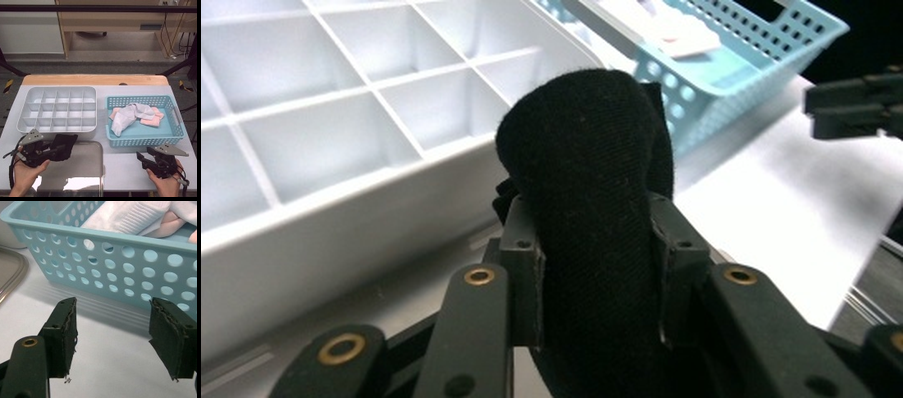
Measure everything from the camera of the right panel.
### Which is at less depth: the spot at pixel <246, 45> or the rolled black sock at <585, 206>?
It looks like the rolled black sock at <585, 206> is nearer.

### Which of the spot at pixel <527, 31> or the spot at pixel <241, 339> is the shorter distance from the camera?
The spot at pixel <241, 339> is closer to the camera.

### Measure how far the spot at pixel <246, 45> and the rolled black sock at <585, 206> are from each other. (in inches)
9.5 inches or so.

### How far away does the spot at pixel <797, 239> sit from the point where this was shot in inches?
Maybe 11.0 inches.

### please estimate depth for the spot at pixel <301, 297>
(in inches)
The camera is 6.1 inches from the spot at pixel <301, 297>.

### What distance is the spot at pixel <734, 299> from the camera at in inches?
Around 2.4 inches.

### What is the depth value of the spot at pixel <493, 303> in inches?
I'd estimate 2.4 inches.

